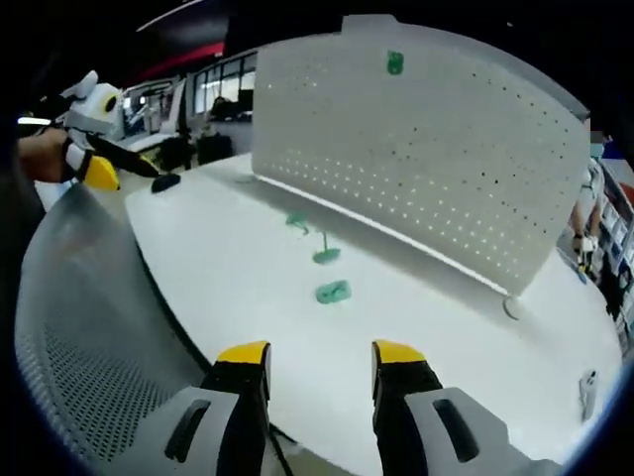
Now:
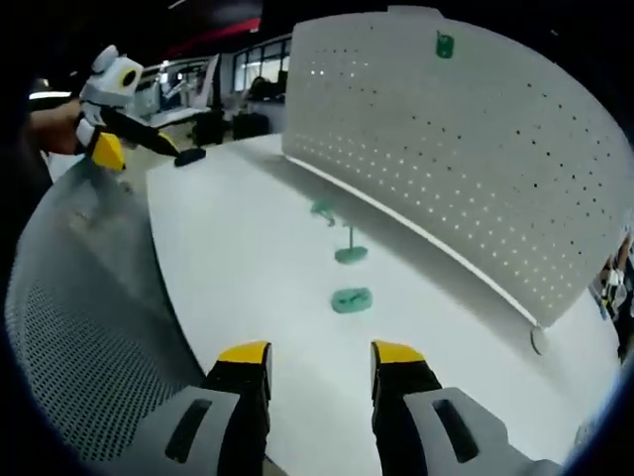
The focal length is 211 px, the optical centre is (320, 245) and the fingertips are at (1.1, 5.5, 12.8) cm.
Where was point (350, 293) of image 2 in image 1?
[331, 287]
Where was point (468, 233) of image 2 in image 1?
[428, 225]
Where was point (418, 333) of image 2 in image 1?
[397, 316]
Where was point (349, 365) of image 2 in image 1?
[339, 346]
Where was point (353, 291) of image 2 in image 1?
[333, 284]
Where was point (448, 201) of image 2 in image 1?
[406, 200]
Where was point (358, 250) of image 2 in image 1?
[332, 251]
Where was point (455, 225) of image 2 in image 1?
[416, 220]
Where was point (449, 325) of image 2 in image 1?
[423, 305]
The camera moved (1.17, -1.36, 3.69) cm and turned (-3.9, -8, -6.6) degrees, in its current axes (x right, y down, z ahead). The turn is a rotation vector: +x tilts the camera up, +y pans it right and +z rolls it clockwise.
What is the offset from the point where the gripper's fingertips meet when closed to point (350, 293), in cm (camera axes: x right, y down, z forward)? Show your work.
Match in image 1: (331, 287)
Lens distortion: small
Without the rotation = (331, 287) rotated by (3.9, 8, 6.6) degrees = (356, 275)
Shift in y = 275 - 293 = -18 px
Pixels from centre = 275 - 245 = 30 px
Depth = (focal length * move down - pixels from centre * move ahead) / shift = (211 * (-1.36) - 30 * 3.69) / (-18) = (-286.96 - 110.7) / (-18) = -397.66 / (-18) = 22.1 cm
Right of the camera: about 3.2 cm
Down from the camera: about 5.2 cm
Offset = (right, down, depth) - fingertips = (3.2, 5.2, 22.1) - (1.1, 5.5, 12.8) = (2.1, -0.3, 9.3) cm
Between the fingers? no
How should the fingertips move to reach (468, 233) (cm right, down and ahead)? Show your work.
Match in image 1: (428, 225)
Lens distortion: too large to triangulate
Depth by eye: about 26.8 cm
Right of the camera: about 22.8 cm
Down from the camera: about -1.8 cm
Offset = (right, down, depth) - fingertips = (22.8, -1.8, 26.8) - (1.1, 5.5, 12.8) = (21.7, -7.3, 14.0) cm
Between the fingers? no
